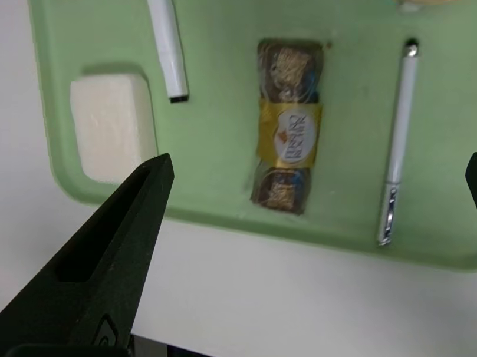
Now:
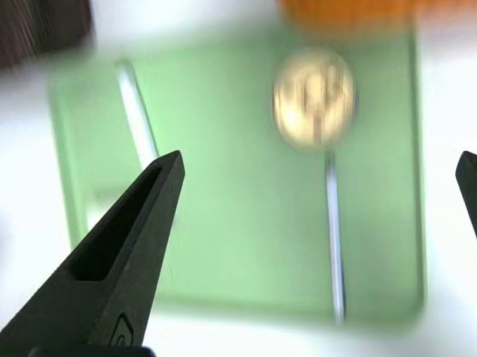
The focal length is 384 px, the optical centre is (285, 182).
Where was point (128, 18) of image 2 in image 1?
out of view
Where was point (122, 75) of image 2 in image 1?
out of view
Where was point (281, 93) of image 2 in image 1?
out of view
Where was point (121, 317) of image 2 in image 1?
on the gripper
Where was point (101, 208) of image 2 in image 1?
[90, 91]
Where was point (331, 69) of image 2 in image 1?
out of view
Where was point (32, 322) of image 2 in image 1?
on the gripper
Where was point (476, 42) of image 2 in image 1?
out of view
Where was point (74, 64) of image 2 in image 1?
out of view
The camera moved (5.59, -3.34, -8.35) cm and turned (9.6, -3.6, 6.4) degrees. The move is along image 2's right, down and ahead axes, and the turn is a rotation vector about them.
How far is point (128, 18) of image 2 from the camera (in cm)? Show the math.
In image 1: out of view, so can't triangulate
Depth ≈ 38.3 cm
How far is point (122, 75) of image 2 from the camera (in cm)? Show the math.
In image 1: out of view, so can't triangulate
Depth ≈ 39.0 cm
